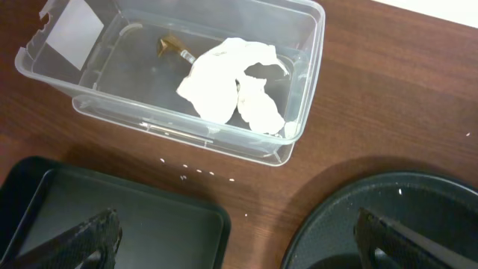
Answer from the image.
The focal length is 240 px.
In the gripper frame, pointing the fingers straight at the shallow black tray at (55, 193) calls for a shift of 9.6 inches left and 5.4 inches down.
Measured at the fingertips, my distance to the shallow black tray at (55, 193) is 13.1 inches.
